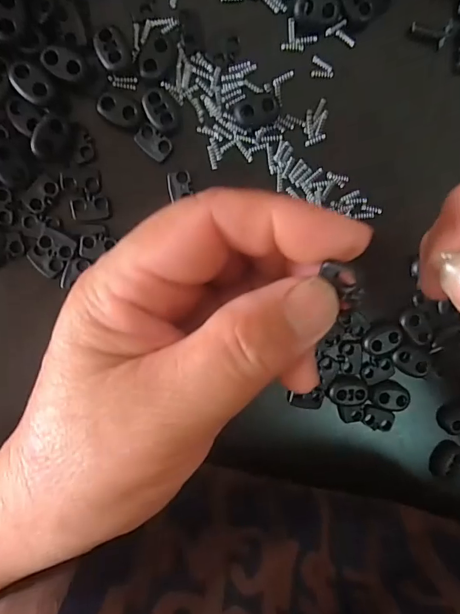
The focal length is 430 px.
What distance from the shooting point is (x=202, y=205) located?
11.3cm

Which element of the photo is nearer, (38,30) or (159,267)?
(159,267)

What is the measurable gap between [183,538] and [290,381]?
0.295 feet

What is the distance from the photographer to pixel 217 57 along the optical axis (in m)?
0.207

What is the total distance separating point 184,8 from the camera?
0.663ft

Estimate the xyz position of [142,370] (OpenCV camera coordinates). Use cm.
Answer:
(-2.3, 1.7, 11.2)

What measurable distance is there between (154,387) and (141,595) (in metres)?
0.090

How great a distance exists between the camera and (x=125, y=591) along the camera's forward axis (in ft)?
0.492

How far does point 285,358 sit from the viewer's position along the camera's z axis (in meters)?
0.114

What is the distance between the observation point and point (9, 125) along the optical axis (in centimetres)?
19.7

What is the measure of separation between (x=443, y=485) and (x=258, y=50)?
10.05 inches

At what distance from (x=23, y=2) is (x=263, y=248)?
164mm

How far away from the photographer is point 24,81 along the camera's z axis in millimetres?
188

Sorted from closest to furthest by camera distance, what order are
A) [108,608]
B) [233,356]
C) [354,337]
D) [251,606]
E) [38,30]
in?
[233,356]
[108,608]
[251,606]
[38,30]
[354,337]

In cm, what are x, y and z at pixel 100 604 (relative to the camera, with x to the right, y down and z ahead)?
(-4.4, 10.1, 14.6)

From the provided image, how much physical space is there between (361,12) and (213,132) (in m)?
0.092

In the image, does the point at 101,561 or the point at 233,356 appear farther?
the point at 101,561

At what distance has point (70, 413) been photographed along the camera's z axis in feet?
0.366

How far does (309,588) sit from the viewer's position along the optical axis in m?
0.184

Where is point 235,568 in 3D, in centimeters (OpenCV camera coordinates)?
(0.2, 10.3, 16.9)

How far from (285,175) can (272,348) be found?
13.3cm

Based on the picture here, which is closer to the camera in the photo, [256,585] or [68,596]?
[68,596]

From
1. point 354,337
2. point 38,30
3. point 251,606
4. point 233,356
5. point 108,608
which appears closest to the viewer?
point 233,356
